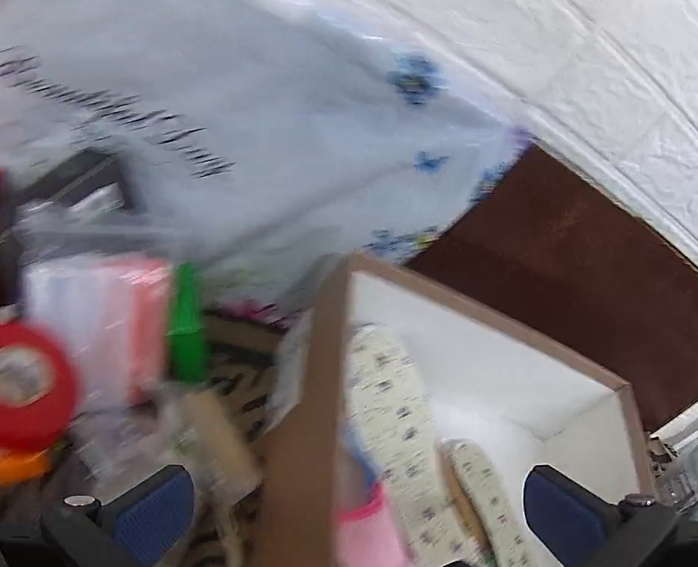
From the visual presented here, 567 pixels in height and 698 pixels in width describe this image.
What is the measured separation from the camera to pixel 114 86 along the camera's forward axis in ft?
0.978

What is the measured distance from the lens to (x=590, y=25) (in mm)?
321

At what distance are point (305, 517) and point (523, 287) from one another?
277mm

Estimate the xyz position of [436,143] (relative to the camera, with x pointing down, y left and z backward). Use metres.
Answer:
(-0.089, -0.055, -0.344)

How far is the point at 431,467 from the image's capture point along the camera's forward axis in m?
0.405

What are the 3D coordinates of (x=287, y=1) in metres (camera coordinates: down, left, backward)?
(-0.154, 0.033, -0.275)

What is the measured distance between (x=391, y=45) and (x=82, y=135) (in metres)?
0.200

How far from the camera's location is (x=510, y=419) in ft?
1.667

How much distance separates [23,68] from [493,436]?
486mm

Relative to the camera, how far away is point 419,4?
0.308 metres

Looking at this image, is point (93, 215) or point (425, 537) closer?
point (93, 215)

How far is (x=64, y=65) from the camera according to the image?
281 mm

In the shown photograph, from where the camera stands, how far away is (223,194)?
0.361 m

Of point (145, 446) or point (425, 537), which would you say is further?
point (425, 537)

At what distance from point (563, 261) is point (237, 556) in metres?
0.334

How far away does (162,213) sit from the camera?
363 millimetres

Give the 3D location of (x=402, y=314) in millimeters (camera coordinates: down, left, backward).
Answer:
(23, -39, -410)

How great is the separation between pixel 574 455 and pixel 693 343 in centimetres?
20.0

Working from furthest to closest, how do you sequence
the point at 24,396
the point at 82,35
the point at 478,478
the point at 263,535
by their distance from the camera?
the point at 478,478 > the point at 263,535 > the point at 82,35 > the point at 24,396

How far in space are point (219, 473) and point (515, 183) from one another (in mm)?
275

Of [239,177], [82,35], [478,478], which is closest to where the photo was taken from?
[82,35]

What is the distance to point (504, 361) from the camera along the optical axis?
44.7 cm
